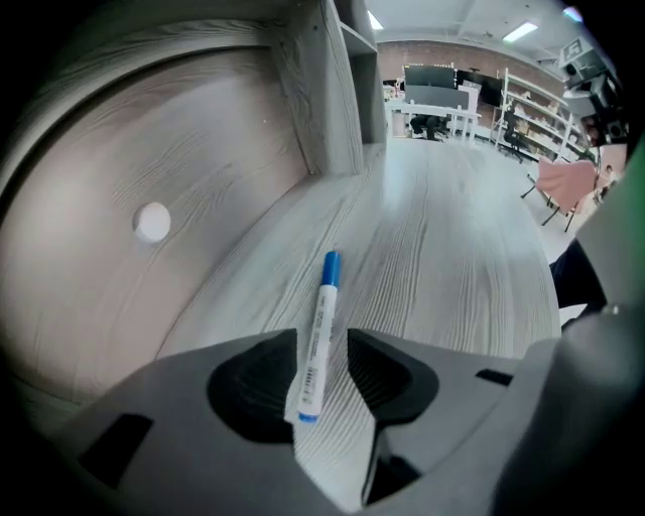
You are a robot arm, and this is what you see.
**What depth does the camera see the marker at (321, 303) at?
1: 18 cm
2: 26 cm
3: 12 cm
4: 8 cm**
3

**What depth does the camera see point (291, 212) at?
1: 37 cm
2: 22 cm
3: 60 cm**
2

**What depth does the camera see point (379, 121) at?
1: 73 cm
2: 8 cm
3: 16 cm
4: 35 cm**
4

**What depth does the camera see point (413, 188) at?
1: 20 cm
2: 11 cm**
1

